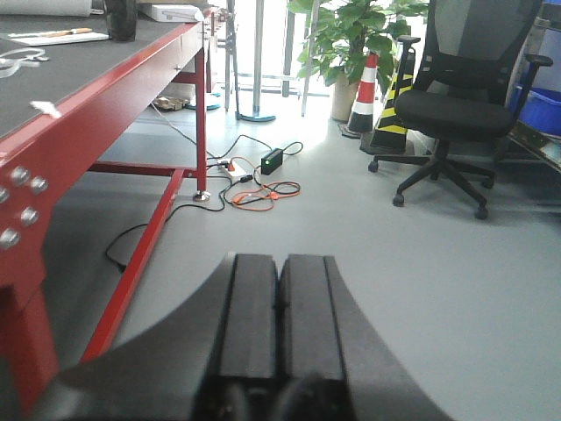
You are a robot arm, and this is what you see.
| camera depth of the surface at (436, 222) | 1.91 m |
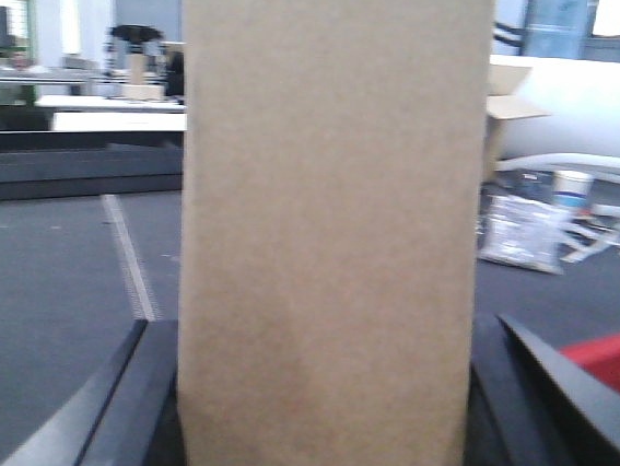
| camera depth of the surface at (351, 184) | 0.09 m |
